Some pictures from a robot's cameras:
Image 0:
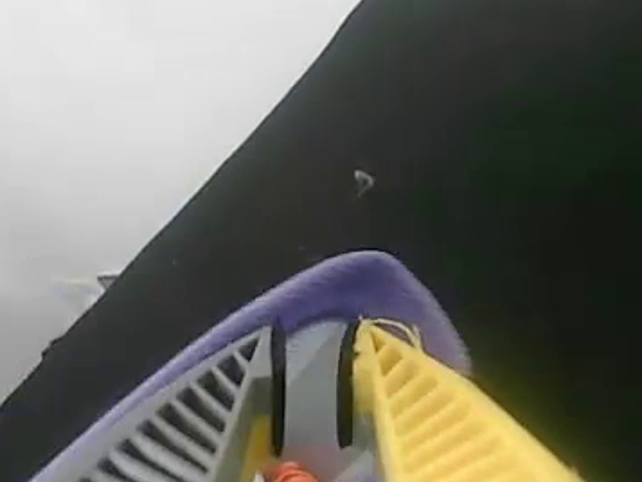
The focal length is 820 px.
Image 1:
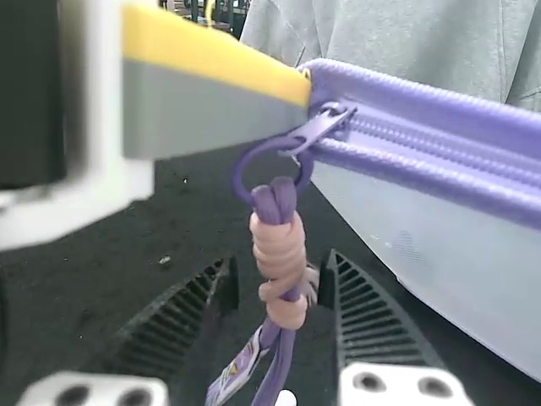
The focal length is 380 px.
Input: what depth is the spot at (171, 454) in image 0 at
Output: About 98 millimeters from the camera.
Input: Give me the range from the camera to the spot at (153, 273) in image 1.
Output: The depth is 270 millimeters.
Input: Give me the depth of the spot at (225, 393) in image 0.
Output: About 114 millimeters.
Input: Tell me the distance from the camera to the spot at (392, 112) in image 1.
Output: It's about 119 millimeters away.
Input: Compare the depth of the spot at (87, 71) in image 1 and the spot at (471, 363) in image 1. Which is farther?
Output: The spot at (471, 363) in image 1 is farther.
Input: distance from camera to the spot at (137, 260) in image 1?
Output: I'd say 279 millimeters.
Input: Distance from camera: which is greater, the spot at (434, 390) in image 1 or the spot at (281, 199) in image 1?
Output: The spot at (281, 199) in image 1 sits farther back.
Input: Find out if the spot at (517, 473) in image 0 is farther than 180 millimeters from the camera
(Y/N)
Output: N
